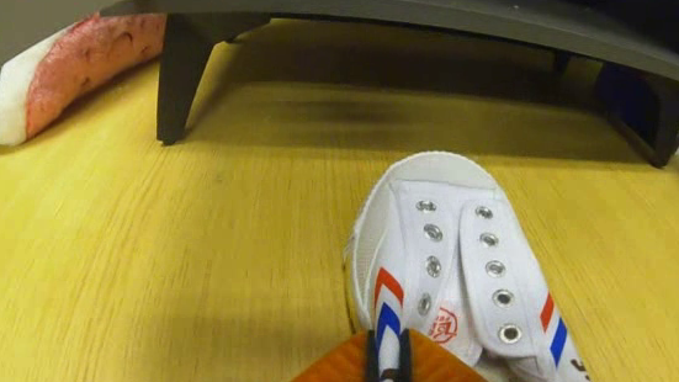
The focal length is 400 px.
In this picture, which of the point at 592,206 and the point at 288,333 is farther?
the point at 592,206

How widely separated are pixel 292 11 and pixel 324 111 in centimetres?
13.5

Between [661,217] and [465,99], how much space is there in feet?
0.76

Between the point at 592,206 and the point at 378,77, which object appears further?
the point at 378,77

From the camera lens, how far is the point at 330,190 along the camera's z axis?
0.25 metres

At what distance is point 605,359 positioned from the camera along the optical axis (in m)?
0.16

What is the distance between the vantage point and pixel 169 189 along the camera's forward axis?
24.0cm

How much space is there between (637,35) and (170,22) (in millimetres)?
416

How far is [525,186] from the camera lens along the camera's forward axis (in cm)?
27.2

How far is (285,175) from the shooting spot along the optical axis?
0.26 m

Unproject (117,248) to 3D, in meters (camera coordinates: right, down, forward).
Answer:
(-0.129, 0.039, 0.200)

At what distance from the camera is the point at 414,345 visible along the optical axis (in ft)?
0.41

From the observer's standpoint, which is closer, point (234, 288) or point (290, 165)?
point (234, 288)

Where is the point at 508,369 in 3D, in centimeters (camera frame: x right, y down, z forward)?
(6.4, 8.1, 13.0)

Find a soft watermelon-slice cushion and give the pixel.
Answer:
(57, 72)

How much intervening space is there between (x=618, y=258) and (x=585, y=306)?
61 mm

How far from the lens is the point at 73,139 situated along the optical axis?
0.27 meters

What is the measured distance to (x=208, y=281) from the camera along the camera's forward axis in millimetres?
192
